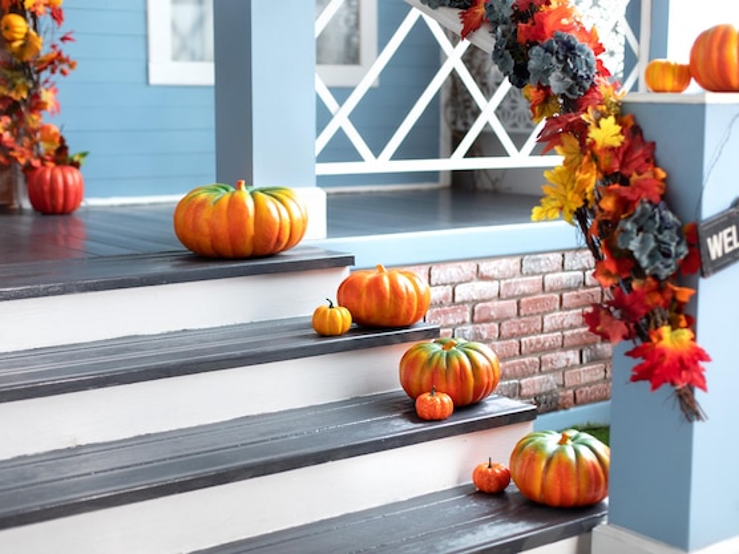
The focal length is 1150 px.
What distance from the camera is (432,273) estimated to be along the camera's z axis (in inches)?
171

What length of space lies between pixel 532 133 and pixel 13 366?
3.72 metres

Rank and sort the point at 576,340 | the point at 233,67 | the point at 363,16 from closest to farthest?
the point at 233,67 → the point at 576,340 → the point at 363,16

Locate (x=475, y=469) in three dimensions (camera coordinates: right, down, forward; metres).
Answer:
(0.29, 0.53, 3.15)

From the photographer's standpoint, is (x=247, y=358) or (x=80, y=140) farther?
(x=80, y=140)

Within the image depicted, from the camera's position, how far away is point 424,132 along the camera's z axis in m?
6.77

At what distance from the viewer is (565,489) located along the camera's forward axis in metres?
2.91

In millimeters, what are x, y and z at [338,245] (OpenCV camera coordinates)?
(-111, -113, 4067)

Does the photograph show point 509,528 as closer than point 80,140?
Yes

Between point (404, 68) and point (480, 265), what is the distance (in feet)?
7.94

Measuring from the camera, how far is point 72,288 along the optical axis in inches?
126

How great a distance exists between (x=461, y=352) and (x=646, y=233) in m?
0.98

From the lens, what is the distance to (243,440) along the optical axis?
117 inches

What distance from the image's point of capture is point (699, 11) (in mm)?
5801

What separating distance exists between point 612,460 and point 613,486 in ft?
0.21

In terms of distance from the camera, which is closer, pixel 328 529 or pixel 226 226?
pixel 328 529

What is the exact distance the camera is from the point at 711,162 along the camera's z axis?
251 centimetres

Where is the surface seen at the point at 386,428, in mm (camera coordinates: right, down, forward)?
(45, 411, 3111)

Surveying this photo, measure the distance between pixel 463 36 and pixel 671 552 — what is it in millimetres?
1488

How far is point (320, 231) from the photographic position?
4.10 meters

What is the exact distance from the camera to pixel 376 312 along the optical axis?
3502mm

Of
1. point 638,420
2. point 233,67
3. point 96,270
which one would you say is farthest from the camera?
point 233,67

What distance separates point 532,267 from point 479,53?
2204 mm
